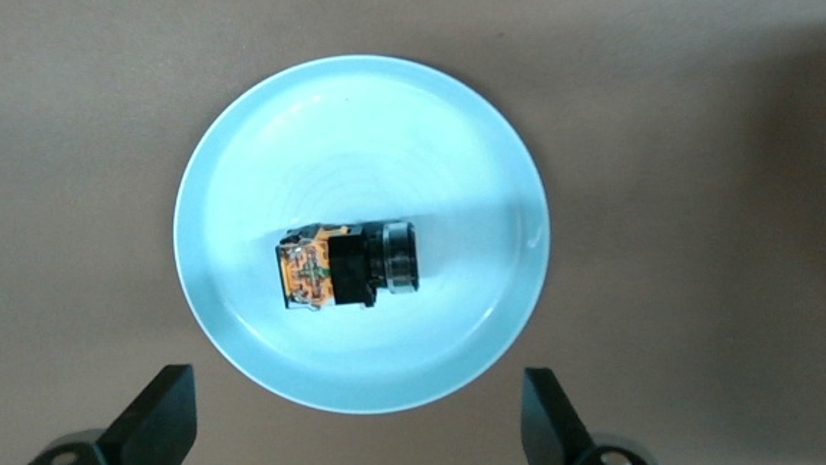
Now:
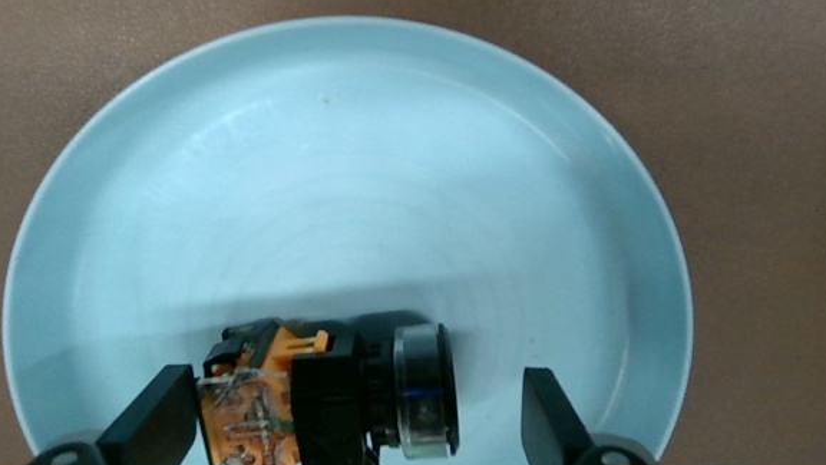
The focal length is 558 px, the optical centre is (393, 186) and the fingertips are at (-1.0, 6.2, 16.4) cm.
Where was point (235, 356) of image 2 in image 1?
[297, 236]
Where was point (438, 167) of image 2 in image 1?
[409, 136]
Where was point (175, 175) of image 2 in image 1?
[263, 141]
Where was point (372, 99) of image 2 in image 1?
[373, 99]
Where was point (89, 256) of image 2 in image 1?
[216, 186]
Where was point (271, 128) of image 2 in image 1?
[317, 114]
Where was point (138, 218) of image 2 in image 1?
[242, 165]
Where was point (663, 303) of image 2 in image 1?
[533, 213]
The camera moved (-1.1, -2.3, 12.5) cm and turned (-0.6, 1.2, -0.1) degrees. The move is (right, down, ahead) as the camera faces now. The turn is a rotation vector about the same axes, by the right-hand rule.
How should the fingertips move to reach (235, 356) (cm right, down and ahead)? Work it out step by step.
Match in image 1: (297, 236)
Lens distortion: small
Without the rotation = (297, 236) rotated by (0.6, -1.2, 0.1) degrees = (285, 230)
Shift in y = 230 - 356 = -126 px
Pixels from centre = 230 - 186 = 44 px
Depth = (focal length · move down - pixels from centre · move ahead) / shift = (558 · (-2.3) - 44 · 12.5) / (-126) = (-1283.4 - 550) / (-126) = -1833.4 / (-126) = 14.6 cm
Right of the camera = (x - centre x) · depth / focal length = (235 - 393) · 14.6 / 558 = -4.1 cm
Down from the camera = (y - centre y) · depth / focal length = (356 - 186) · 14.6 / 558 = 4.4 cm
From the fingertips = (right, down, depth) - fingertips = (-4.1, 4.4, 14.6) - (-1.0, 6.2, 16.4) = (-3.1, -1.8, -1.8) cm
Between the fingers? no
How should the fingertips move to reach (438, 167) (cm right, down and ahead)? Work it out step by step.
Match in image 1: (409, 136)
Lens distortion: small
Without the rotation = (409, 136) rotated by (0.6, -1.2, 0.1) degrees = (397, 130)
Shift in x = 397 - 438 = -41 px
Pixels from centre = 397 - 393 = 4 px
Depth = (focal length · move right - pixels from centre · move ahead) / shift = (558 · (-1.1) - 4 · 12.5) / (-41) = (-613.8 - 50) / (-41) = -663.8 / (-41) = 16.2 cm
Right of the camera = (x - centre x) · depth / focal length = (438 - 393) · 16.2 / 558 = 1.3 cm
Down from the camera = (y - centre y) · depth / focal length = (167 - 186) · 16.2 / 558 = -0.6 cm
From the fingertips = (right, down, depth) - fingertips = (1.3, -0.6, 16.2) - (-1.0, 6.2, 16.4) = (2.3, -6.8, -0.2) cm
Between the fingers? no
